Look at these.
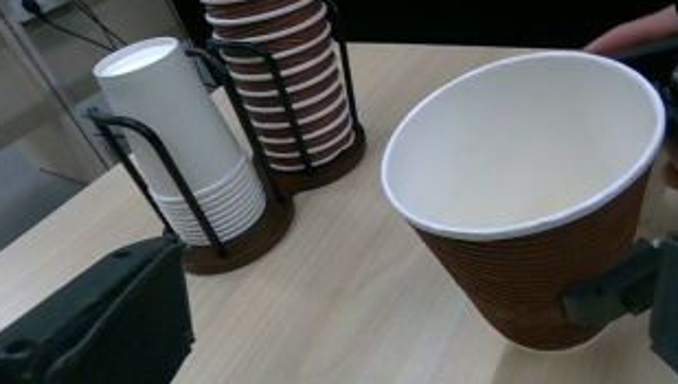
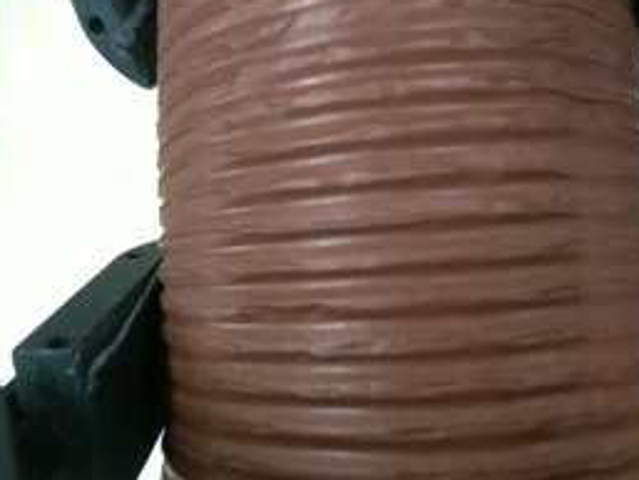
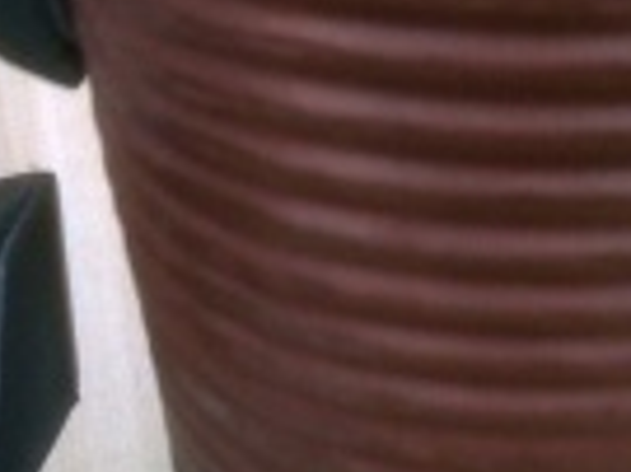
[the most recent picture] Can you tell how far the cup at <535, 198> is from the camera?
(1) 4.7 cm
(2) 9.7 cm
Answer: 1
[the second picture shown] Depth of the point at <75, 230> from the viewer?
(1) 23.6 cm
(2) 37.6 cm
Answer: 1
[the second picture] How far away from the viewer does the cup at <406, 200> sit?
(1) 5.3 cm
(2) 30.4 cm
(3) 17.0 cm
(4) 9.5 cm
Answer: 1
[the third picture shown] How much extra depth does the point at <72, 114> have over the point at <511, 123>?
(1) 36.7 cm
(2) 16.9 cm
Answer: 2
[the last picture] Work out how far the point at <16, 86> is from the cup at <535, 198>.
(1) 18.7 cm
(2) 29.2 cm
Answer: 1
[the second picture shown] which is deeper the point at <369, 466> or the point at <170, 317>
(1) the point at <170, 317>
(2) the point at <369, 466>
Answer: 1
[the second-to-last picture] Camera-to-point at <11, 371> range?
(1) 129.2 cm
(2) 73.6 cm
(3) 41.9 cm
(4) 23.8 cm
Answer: 4
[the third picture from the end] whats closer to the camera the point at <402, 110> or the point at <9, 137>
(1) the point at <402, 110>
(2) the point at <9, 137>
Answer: 1
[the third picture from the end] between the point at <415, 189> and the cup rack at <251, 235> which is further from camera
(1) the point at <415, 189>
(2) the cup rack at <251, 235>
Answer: 2
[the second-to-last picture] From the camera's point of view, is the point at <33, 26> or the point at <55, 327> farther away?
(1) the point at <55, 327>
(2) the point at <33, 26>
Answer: 2
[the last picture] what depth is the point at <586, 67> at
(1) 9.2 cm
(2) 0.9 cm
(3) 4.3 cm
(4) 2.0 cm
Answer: 3
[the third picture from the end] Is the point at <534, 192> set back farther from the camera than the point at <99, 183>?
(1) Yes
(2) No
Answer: 2
